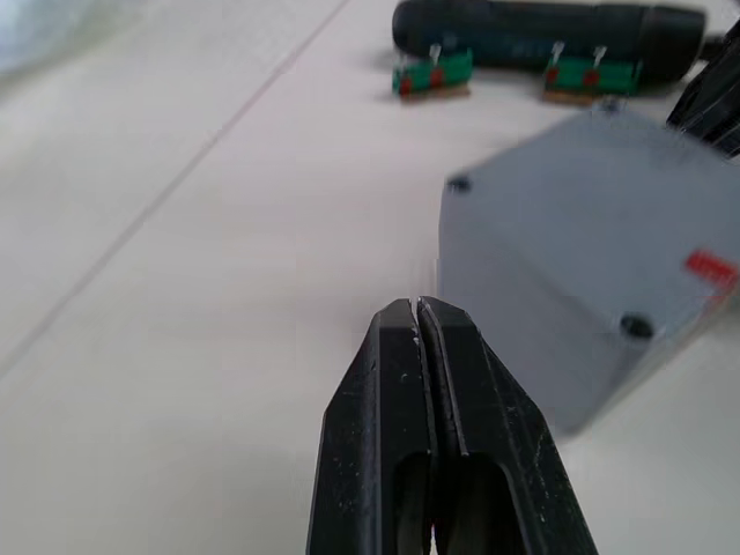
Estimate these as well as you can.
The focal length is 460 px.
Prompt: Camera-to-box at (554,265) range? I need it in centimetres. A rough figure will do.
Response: 11 cm

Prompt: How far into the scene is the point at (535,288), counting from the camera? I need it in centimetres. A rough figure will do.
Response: 12 cm

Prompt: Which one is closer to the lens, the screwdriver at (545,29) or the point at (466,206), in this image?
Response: the point at (466,206)

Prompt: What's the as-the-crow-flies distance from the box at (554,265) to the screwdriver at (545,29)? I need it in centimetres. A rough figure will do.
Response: 20 cm

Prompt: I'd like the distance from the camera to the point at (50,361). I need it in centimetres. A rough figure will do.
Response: 17 cm

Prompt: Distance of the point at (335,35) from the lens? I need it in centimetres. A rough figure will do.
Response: 32 cm

